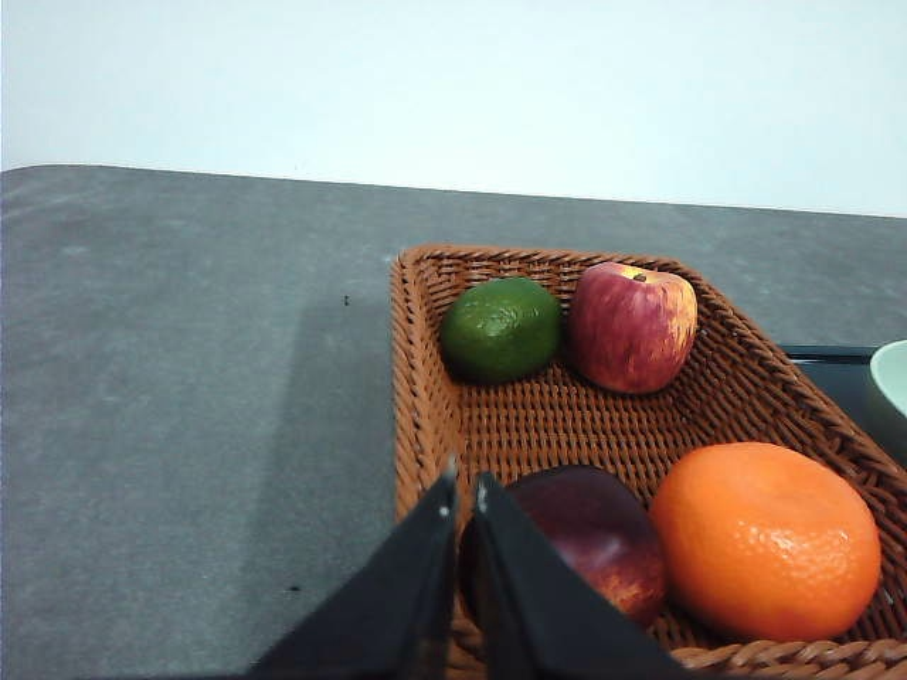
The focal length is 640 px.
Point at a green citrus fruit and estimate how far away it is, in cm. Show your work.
Location: (502, 326)
Edges: (441, 330), (560, 330)
Size in pixels = 560 - 441 = 119 px
Physical size ≈ 6.9 cm
Depth = focal length × physical size / size in pixels = 640 × 6.9 / 119 = 37.1 cm
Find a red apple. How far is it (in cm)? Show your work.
Location: (631, 322)
Edges: (569, 318), (692, 341)
Size in pixels = √((692 - 569)² + (341 - 318)²) = 125 px
Physical size ≈ 6.7 cm
Depth = focal length × physical size / size in pixels = 640 × 6.7 / 125 = 34.3 cm
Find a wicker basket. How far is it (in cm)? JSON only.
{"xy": [739, 388], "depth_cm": 33.7}
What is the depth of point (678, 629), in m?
0.240
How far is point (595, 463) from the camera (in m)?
0.322
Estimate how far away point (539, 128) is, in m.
0.696
